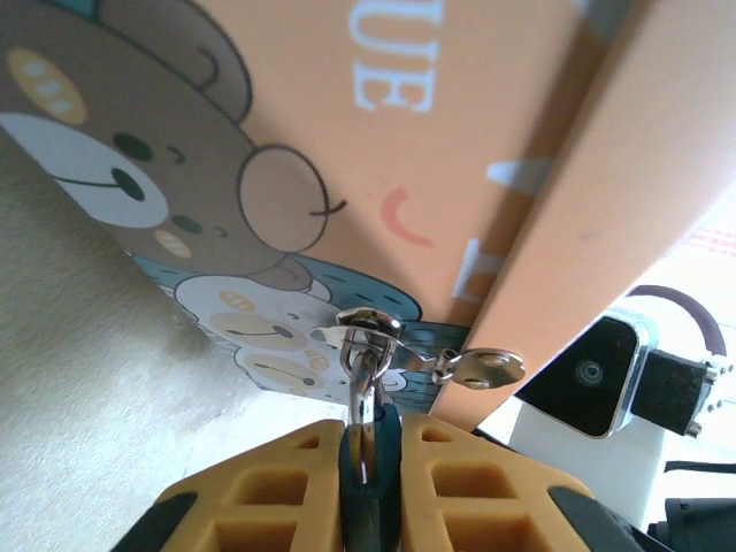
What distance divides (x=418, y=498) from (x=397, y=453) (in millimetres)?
13

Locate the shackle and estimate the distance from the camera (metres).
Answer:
(362, 385), 0.080 metres

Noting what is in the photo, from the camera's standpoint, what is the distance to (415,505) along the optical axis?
6.1 centimetres

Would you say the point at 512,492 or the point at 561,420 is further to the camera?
the point at 561,420

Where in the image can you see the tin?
(380, 151)

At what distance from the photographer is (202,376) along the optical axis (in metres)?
0.147

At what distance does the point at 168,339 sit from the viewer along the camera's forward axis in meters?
0.121

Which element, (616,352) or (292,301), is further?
(616,352)

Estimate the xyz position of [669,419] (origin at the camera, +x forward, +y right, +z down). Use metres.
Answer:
(0.141, 0.097, 0.046)

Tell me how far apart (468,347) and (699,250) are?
0.770 metres

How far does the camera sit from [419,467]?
0.227 feet

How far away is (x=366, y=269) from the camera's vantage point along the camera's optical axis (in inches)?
2.94

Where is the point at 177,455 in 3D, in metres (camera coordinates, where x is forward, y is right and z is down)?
(0.144, -0.060, 0.059)

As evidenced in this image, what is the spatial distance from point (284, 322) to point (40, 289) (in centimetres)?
4.6

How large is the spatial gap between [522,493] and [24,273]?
0.282 ft

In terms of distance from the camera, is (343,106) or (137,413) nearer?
(343,106)

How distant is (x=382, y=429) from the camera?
3.12 inches

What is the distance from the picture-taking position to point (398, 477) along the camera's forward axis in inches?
2.76

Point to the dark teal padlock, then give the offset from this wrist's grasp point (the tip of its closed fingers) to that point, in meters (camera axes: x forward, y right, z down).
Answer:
(374,507), offset (-0.027, 0.001, 0.001)

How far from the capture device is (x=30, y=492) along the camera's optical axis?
3.48 inches
